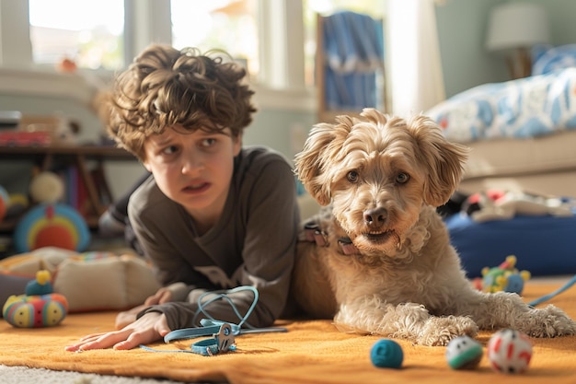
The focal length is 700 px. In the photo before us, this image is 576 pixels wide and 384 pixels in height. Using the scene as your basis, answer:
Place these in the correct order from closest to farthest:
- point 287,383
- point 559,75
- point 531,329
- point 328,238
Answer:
point 287,383 < point 531,329 < point 328,238 < point 559,75

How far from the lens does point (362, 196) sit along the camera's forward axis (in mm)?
1711

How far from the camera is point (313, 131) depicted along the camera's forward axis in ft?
6.45

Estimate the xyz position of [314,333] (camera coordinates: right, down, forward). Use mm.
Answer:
(73, 392, 1929)

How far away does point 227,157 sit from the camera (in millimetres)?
2236

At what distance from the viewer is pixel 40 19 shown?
4887 mm

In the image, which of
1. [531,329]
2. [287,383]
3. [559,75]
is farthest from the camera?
[559,75]

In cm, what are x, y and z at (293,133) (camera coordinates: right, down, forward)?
(4, -52, 618)

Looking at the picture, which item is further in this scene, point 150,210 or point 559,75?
point 559,75

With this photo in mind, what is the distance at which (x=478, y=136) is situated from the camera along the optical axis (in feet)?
15.2

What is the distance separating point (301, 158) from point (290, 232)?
0.38 meters

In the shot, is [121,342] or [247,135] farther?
[247,135]

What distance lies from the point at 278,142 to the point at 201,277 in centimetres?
370

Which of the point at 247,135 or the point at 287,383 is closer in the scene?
the point at 287,383

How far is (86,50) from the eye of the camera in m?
5.23

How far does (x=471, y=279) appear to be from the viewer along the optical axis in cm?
325

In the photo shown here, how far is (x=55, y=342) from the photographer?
1.93 metres

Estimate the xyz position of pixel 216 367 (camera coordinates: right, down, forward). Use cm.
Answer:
(-14, 34, 136)

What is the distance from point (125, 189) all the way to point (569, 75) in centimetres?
316

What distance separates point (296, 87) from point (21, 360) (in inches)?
189

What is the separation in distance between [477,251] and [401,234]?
68.6 inches

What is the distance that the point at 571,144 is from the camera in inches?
167

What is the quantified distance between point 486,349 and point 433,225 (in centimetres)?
48
